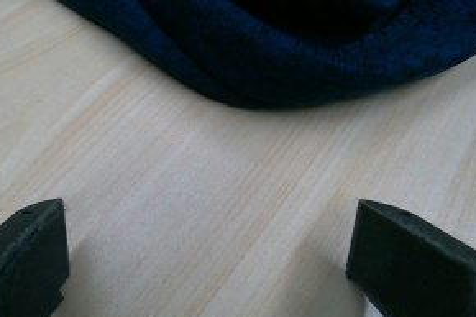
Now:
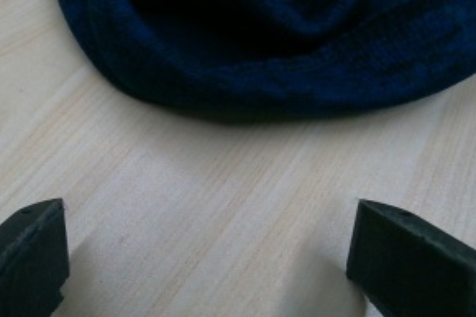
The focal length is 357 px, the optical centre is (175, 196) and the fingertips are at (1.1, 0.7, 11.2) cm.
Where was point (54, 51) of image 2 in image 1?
[75, 61]
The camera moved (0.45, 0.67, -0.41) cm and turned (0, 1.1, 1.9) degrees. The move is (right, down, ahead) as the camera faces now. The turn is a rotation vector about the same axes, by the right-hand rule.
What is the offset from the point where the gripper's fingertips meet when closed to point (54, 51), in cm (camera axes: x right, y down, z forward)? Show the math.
Match in image 1: (75, 61)
Lens distortion: small
Corrected for the turn = (75, 61) rotated by (0, -1.1, -1.9) degrees = (63, 64)
Parallax in y = 64 - 51 = 13 px
Pixels from centre = 64 - 196 = -132 px
Depth = (focal length × move down - pixels from centre × move ahead) / parallax = (357 × 0.67 - (-132) × (-0.41)) / 13 = (239.19 - 54.12) / 13 = 185.07 / 13 = 14.2 cm
Right of the camera = (x - centre x) × depth / focal length = (54 - 175) × 14.2 / 357 = -4.8 cm
Down from the camera = (y - centre y) × depth / focal length = (51 - 196) × 14.2 / 357 = -5.8 cm
Offset = (right, down, depth) - fingertips = (-4.8, -5.8, 14.2) - (1.1, 0.7, 11.2) = (-5.9, -6.5, 3.0) cm
Between the fingers? no
